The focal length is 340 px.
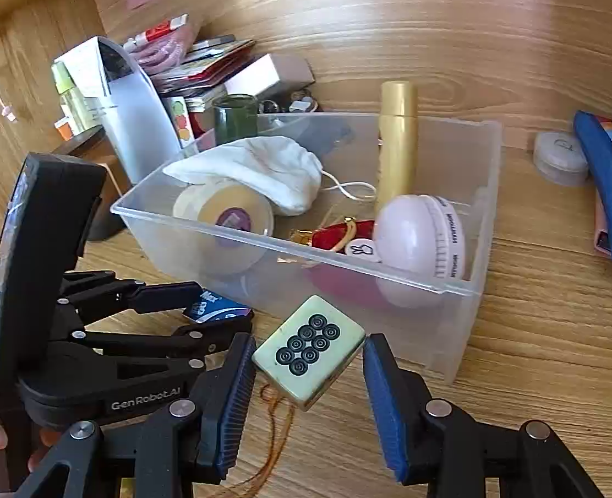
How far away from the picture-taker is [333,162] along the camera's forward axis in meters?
0.303

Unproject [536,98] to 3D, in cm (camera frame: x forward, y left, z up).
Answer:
(26.8, -23.9, 15.8)

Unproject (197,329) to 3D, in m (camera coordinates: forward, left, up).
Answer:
(0.179, 0.060, -0.045)

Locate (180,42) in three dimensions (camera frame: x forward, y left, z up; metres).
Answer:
(0.319, 0.143, 0.238)

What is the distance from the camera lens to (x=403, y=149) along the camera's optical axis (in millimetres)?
210

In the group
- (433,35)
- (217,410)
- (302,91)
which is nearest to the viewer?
(217,410)

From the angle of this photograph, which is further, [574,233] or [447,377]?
[574,233]

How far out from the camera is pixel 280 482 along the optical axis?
5.50 inches

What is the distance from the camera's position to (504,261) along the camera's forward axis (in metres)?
0.213

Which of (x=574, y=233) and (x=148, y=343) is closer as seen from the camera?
(x=148, y=343)

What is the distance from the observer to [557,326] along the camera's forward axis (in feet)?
0.541

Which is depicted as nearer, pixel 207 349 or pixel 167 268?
pixel 207 349

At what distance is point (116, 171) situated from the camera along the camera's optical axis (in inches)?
11.72

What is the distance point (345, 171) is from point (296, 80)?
0.128m

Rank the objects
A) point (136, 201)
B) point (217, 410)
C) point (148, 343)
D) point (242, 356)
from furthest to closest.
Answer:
point (136, 201)
point (148, 343)
point (242, 356)
point (217, 410)

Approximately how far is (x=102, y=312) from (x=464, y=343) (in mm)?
205

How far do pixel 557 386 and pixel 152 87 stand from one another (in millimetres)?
432

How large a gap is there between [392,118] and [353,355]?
0.518ft

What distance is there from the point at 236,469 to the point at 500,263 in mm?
214

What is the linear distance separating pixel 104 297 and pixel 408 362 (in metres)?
0.187

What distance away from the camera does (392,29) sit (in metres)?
0.295

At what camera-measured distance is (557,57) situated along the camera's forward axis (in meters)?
0.226

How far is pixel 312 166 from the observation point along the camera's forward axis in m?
0.291
